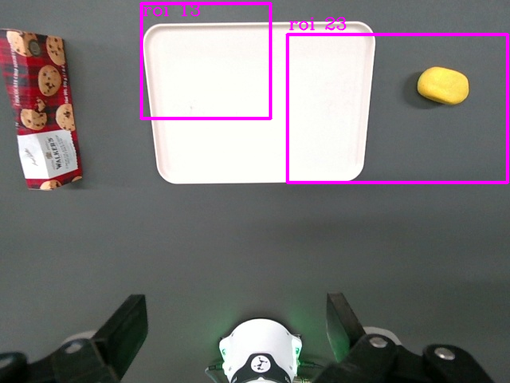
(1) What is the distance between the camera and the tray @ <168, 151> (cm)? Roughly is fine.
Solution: 57 centimeters
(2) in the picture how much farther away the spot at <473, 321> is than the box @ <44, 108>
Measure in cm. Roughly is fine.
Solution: 21 centimeters
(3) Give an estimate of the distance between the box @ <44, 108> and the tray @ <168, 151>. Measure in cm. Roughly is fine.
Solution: 20 centimeters
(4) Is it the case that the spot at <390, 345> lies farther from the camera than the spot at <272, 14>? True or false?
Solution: false
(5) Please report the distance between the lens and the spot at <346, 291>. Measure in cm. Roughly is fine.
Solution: 66 centimeters
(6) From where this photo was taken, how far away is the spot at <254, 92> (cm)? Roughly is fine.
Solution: 54 centimeters
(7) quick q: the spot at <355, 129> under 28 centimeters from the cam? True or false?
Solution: false
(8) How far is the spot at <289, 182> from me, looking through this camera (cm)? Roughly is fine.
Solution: 59 centimeters
